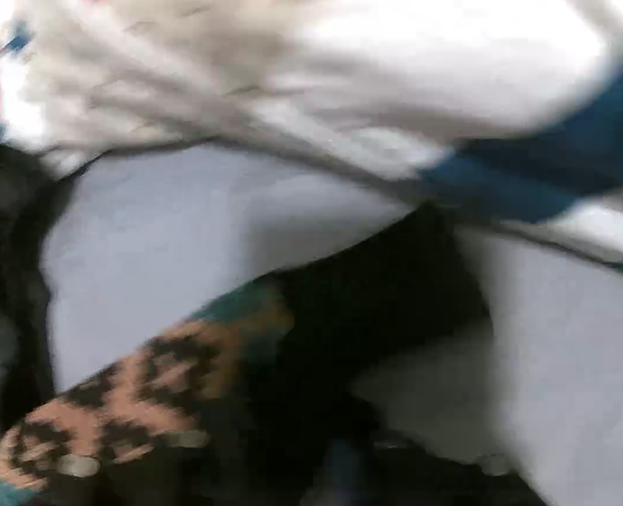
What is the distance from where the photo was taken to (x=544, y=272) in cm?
11.8

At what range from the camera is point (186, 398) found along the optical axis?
8.5 cm

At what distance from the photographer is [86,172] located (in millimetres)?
212

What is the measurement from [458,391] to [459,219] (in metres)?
0.06

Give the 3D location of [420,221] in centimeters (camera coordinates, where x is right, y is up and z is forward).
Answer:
(4.3, 1.3, 13.7)

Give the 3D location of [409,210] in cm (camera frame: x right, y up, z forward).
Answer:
(3.9, 1.7, 14.0)

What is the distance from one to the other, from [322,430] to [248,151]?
0.13 metres

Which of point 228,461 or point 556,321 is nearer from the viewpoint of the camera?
point 228,461

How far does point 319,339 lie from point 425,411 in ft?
0.16

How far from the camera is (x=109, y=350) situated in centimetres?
16.5

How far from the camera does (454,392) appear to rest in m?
0.12

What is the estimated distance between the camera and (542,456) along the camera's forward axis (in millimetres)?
97

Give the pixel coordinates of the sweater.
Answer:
[136,406]

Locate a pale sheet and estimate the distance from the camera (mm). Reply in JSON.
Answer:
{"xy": [568, 366], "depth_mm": 105}

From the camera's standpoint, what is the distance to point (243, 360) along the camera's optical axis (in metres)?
0.10

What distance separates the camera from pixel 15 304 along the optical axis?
159mm

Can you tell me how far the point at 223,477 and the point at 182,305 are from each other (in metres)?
0.10

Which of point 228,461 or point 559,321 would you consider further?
point 559,321
